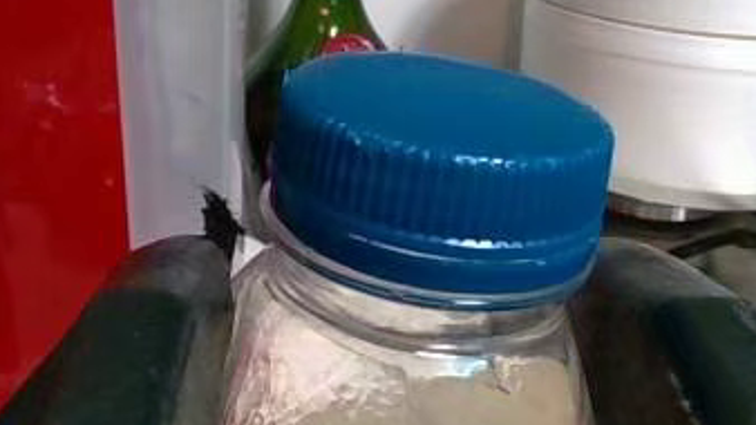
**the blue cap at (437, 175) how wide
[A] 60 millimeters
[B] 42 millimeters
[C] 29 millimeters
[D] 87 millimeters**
C

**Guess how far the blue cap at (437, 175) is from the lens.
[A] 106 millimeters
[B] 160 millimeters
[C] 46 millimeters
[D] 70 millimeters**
D

